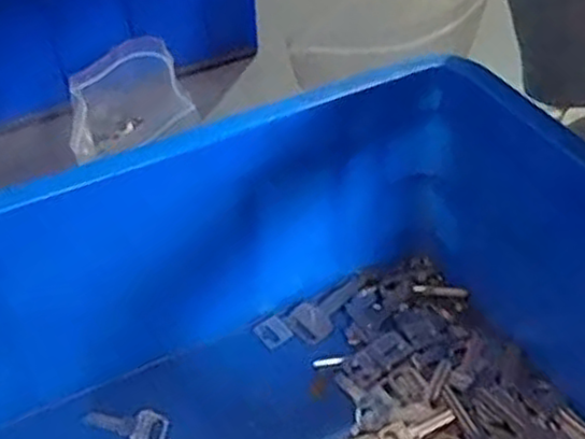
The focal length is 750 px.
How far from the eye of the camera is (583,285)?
18.57 inches

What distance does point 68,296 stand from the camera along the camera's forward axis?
40.6 centimetres

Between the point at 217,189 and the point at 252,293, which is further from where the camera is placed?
the point at 252,293

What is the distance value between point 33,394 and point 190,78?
37.7cm

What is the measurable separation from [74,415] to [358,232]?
0.208 m

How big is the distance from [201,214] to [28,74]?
0.326m

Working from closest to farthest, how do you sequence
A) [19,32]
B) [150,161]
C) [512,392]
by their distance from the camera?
[150,161] → [512,392] → [19,32]

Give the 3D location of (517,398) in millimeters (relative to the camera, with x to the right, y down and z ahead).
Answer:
(125, 99, 446)

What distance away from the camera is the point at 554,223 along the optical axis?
18.53 inches

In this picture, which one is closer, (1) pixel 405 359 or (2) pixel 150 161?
(2) pixel 150 161

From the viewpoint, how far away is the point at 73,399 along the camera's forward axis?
0.449 m

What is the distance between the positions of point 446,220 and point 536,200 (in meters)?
0.053

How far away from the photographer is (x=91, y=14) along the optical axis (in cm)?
63.9

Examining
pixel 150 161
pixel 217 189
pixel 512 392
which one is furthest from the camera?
pixel 512 392

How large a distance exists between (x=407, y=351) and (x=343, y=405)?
54 millimetres

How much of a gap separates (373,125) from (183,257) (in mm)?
133

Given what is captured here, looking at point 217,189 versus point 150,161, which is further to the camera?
point 217,189

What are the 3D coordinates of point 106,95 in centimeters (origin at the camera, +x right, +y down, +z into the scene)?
(-14.4, -9.6, 56.4)

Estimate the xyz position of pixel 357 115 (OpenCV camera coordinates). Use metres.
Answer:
(0.036, -0.059, 0.426)

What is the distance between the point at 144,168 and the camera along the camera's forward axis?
0.371 m

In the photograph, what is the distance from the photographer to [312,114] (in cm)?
40.9

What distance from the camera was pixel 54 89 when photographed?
2.201ft

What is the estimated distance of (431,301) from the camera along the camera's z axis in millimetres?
500
